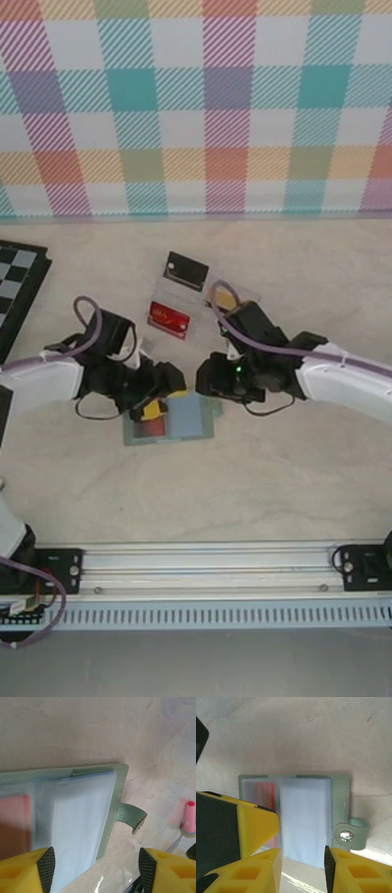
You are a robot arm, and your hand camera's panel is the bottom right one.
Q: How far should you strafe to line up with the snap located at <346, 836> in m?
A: right 0.042 m
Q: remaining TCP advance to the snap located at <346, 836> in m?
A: 0.052 m
